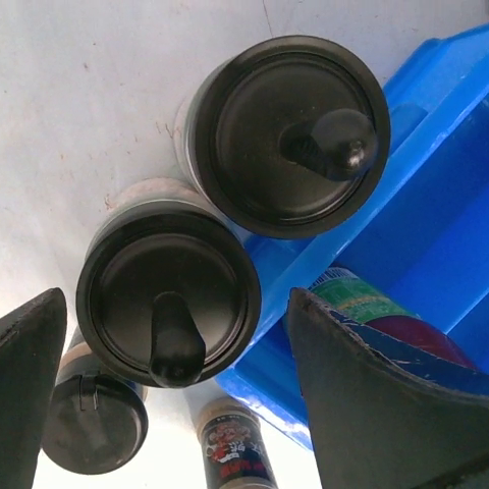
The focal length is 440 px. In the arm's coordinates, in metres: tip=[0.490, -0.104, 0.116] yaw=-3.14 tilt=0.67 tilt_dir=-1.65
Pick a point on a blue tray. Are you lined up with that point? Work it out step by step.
Blue tray: at (476, 236)
Spot straight below the gripper: (175, 297)
Error right in the picture ≈ 0.163 m
Error up in the picture ≈ 0.004 m
Picture right, in the arm's axes = (cos(yaw), sin(yaw)) = (cos(-3.14), sin(-3.14)) = (-1.000, -0.002)
Picture up, in the arm's axes = (-sin(yaw), cos(yaw)) = (0.002, -1.000)
Move = error right × picture right + error up × picture up = 0.163 × (-1.000, -0.002) + 0.004 × (0.002, -1.000) = (-0.163, -0.004) m
New position = tip + move = (0.490, -0.104) + (-0.163, -0.004) = (0.327, -0.108) m
Length of the move = √((-0.163)² + (-0.004)²) = 0.163 m
Lined up (within 0.02 m)? 0.163 ≥ 0.02, so no
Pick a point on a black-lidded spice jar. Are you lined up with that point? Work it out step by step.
Black-lidded spice jar: at (227, 425)
Spot straight below the gripper: (175, 297)
Error right in the picture ≈ 0.034 m
Error up in the picture ≈ -0.109 m
Picture right, in the arm's axes = (cos(yaw), sin(yaw)) = (cos(-3.14), sin(-3.14)) = (-1.000, -0.002)
Picture up, in the arm's axes = (-sin(yaw), cos(yaw)) = (0.002, -1.000)
Move = error right × picture right + error up × picture up = 0.034 × (-1.000, -0.002) + (-0.109) × (0.002, -1.000) = (-0.034, 0.109) m
New position = tip + move = (0.490, -0.104) + (-0.034, 0.109) = (0.456, 0.005) m
Length of the move = √((-0.034)² + 0.109²) = 0.114 m
Lined up (within 0.02 m)? 0.114 ≥ 0.02, so no
